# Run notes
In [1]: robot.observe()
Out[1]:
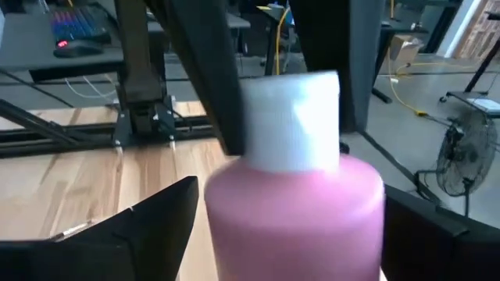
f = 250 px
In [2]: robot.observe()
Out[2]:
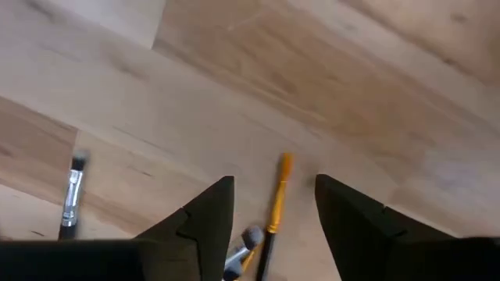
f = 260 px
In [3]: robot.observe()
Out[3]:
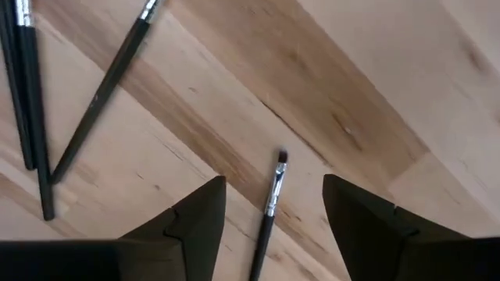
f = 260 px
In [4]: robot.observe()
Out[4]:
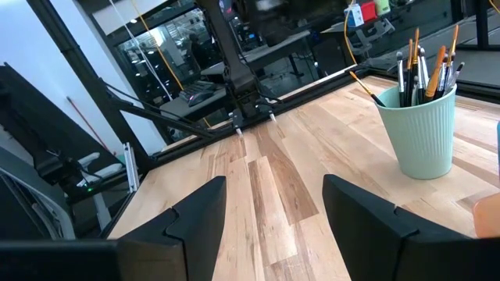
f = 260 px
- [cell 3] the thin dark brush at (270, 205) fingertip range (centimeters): 4
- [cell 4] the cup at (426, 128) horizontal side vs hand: right
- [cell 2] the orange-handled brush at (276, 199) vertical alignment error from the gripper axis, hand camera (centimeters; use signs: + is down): +1
